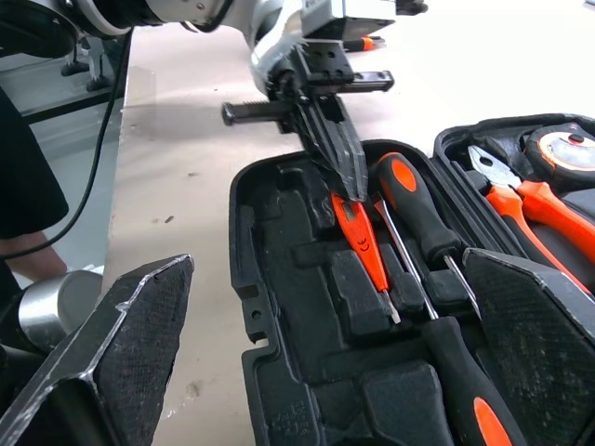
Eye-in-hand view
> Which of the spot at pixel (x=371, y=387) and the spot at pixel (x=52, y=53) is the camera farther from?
The spot at pixel (x=52, y=53).
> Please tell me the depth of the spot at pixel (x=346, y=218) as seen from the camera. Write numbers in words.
Twenty-three centimetres.
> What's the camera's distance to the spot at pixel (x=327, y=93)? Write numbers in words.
Twenty-three centimetres.
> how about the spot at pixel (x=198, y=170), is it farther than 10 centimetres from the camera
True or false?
True.
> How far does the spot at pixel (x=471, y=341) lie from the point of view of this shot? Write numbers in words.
Eighteen centimetres.
